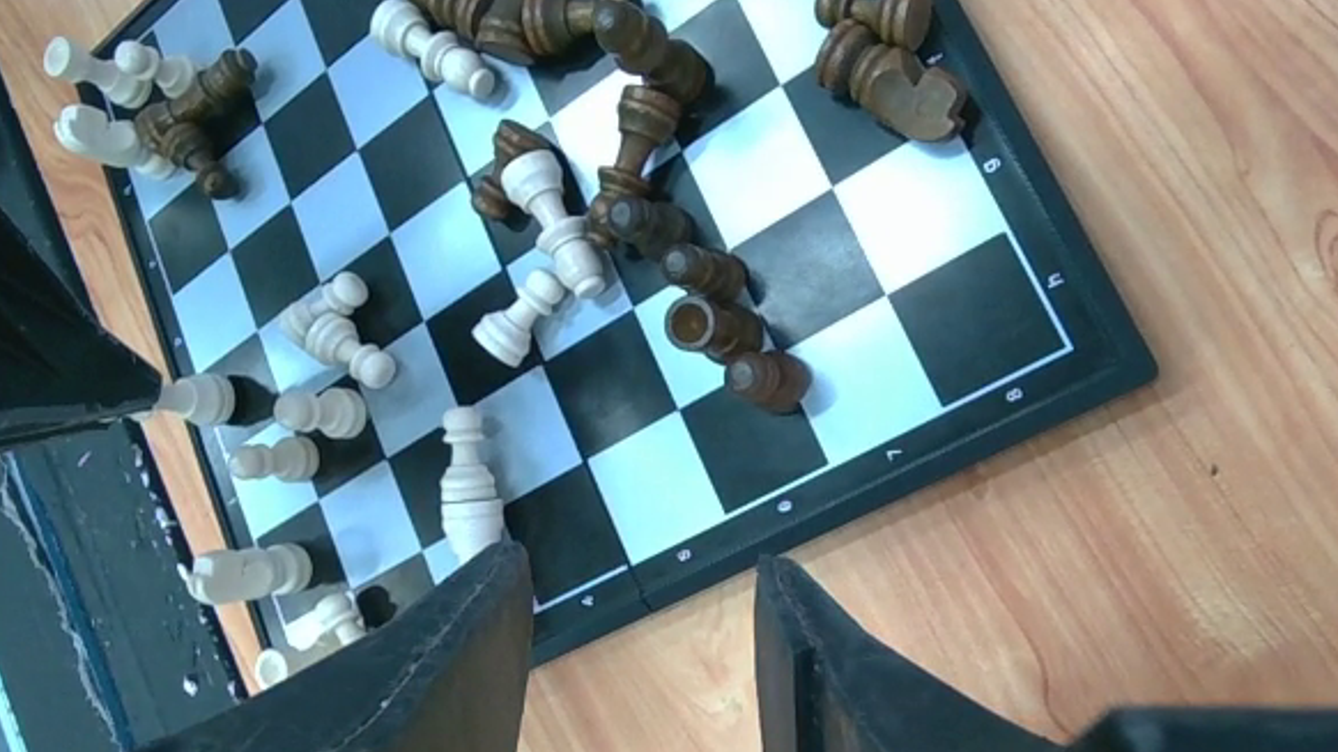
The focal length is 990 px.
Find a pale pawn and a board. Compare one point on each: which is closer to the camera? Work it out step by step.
Pale pawn: at (454, 65), depth: about 28.6 cm
Board: at (927, 279), depth: about 24.2 cm
Depths: 24.2 < 28.6
Closer to the camera: board
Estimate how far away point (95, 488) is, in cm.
39.4
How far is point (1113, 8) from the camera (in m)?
0.240
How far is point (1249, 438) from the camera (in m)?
0.228
